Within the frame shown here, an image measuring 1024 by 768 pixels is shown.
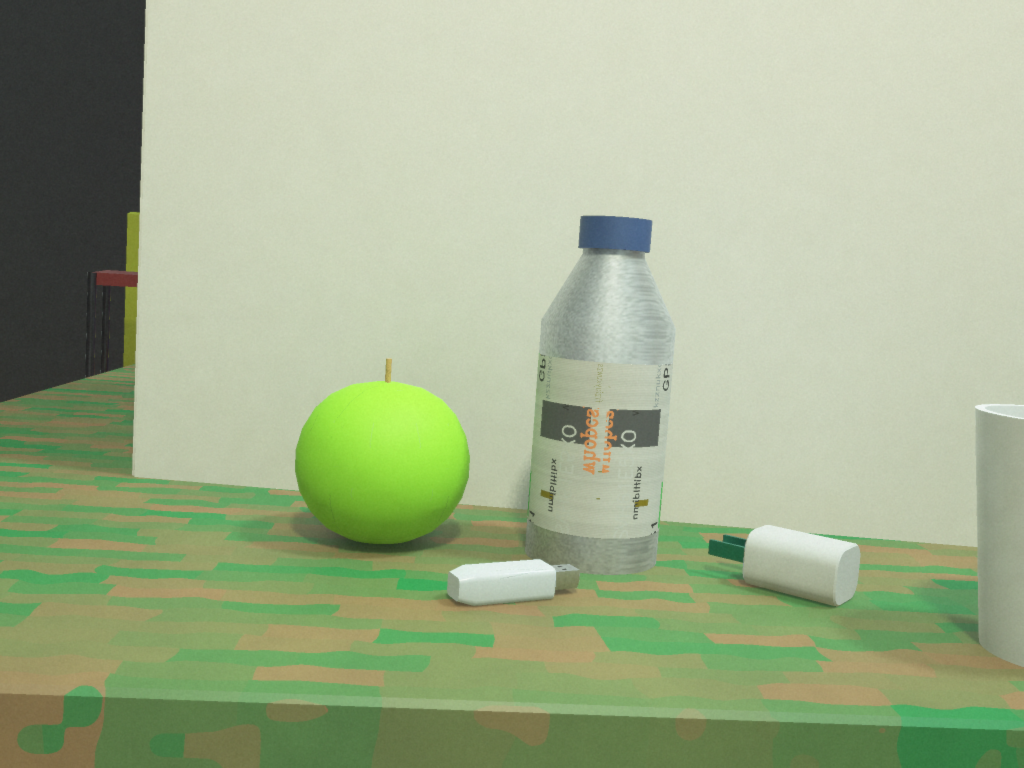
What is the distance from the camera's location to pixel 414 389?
42.5 centimetres

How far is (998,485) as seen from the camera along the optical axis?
1.096ft

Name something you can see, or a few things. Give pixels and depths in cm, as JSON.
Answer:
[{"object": "plug", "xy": [794, 563], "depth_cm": 38.8}]

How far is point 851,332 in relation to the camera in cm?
49.2

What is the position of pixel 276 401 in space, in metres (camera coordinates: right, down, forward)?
(-0.121, 0.009, 0.517)

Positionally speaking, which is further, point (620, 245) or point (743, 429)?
point (743, 429)

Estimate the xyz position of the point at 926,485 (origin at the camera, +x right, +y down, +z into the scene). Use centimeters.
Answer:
(20.5, 5.0, 49.7)

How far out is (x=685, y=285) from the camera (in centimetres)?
49.6

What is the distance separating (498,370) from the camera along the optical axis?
50.7 cm

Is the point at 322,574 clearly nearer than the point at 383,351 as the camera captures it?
Yes

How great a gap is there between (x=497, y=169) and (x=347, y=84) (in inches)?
3.37

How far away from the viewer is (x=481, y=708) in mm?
276

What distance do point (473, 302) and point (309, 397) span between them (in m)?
0.098

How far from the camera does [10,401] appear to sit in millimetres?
752

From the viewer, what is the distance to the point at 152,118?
19.96 inches

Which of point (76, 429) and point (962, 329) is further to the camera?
point (76, 429)

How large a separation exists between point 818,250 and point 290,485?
0.290 m

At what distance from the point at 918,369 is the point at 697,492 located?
12.3 cm
